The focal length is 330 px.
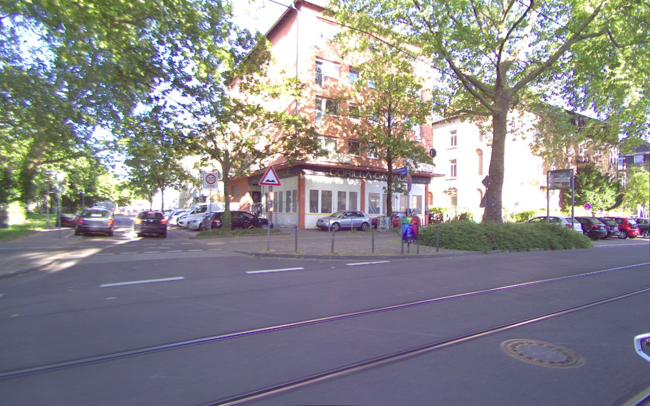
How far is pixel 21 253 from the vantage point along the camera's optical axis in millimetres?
9803

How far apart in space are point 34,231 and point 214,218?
29.1 feet

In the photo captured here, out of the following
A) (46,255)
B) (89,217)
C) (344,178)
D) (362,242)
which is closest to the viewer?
(46,255)

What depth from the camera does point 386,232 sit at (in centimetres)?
2102

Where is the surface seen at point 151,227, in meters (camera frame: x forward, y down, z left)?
(17.87, 1.12, 9.42)

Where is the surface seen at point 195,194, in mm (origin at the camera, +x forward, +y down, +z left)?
(53942, -1657, 21411)

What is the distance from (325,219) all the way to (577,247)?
45.1ft

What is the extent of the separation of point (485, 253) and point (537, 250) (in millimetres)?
2978

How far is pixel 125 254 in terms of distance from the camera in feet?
34.5

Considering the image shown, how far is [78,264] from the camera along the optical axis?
29.5ft

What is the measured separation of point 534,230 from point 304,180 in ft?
48.9

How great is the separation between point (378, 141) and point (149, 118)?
1442cm

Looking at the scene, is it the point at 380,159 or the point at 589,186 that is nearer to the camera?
the point at 380,159

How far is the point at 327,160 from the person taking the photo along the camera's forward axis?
24.2m

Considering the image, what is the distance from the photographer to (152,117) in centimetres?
1984

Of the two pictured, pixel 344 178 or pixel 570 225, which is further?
pixel 344 178

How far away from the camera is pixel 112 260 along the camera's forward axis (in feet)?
31.9

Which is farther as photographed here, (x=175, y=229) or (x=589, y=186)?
(x=589, y=186)

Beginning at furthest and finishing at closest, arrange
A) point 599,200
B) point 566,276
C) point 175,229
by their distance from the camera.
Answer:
point 599,200, point 175,229, point 566,276

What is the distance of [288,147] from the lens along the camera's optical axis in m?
21.4

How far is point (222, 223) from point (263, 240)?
198 inches

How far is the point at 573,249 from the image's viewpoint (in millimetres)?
14254

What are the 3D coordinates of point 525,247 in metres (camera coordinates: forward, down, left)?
(14.28, 1.72, -8.49)
